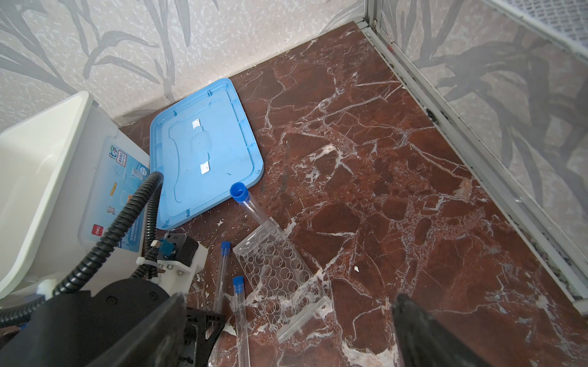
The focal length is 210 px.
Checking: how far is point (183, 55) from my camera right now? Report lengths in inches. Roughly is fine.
22
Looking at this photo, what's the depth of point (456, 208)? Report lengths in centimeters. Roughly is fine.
29
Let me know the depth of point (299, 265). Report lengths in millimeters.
310
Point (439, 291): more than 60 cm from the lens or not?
No
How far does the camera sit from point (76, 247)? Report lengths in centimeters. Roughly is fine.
29
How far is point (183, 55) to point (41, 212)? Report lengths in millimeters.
460
